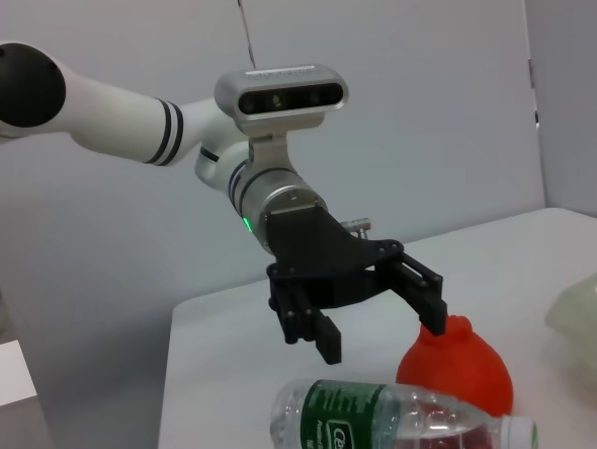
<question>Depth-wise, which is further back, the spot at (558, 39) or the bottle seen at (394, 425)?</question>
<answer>the spot at (558, 39)</answer>
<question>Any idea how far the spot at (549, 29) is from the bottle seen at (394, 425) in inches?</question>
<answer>26.6 in</answer>
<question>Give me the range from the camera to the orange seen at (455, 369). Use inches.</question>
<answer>17.3 in</answer>
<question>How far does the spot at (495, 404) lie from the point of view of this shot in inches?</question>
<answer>17.2 in</answer>
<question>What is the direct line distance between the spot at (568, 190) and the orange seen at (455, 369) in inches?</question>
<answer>23.0 in</answer>
